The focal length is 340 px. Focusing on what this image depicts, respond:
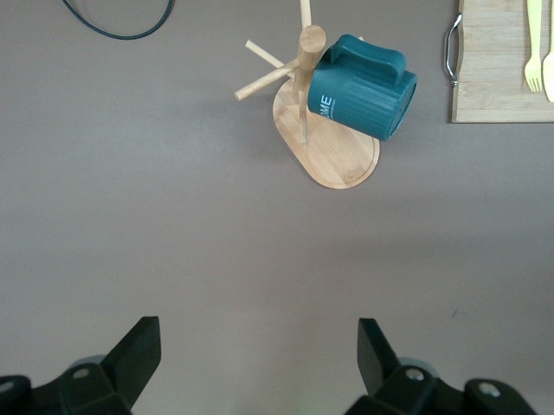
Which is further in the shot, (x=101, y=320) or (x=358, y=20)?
(x=101, y=320)

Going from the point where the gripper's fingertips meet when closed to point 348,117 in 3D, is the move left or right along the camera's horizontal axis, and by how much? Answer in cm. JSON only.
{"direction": "right", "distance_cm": 8.5}

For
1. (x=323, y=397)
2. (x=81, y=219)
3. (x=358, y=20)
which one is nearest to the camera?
(x=358, y=20)

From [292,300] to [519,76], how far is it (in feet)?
1.831

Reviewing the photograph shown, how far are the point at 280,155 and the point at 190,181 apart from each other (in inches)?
6.72

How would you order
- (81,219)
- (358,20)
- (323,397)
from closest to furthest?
(358,20), (81,219), (323,397)

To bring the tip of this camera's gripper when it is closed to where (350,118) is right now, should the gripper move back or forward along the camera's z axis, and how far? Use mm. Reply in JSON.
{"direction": "forward", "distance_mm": 203}

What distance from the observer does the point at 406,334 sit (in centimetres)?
64.8

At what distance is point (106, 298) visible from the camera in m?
0.646

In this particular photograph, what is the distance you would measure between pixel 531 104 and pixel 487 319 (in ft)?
1.312

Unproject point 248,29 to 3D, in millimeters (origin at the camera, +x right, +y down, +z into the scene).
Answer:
(-53, -312, 574)

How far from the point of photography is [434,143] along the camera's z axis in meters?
0.596

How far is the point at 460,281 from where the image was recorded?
2.071 feet

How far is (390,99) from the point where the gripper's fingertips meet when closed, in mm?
272

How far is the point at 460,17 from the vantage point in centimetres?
55.4

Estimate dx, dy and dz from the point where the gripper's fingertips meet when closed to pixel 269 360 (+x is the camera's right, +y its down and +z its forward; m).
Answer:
(-0.010, 0.232, 0.496)

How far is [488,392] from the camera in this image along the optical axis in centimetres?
9.4

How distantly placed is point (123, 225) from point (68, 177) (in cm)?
13.1

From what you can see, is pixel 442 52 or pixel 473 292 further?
pixel 473 292

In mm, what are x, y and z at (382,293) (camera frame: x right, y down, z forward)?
(195, 157, 637)

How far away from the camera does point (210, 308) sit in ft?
2.120

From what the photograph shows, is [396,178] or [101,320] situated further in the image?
[101,320]

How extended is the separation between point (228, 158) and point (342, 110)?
0.290 m

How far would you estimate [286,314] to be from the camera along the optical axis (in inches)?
25.43

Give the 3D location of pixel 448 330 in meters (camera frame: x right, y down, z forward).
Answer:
(0.328, 0.232, 0.645)

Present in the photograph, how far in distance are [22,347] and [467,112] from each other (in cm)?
95.1

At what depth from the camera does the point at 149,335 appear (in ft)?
0.454
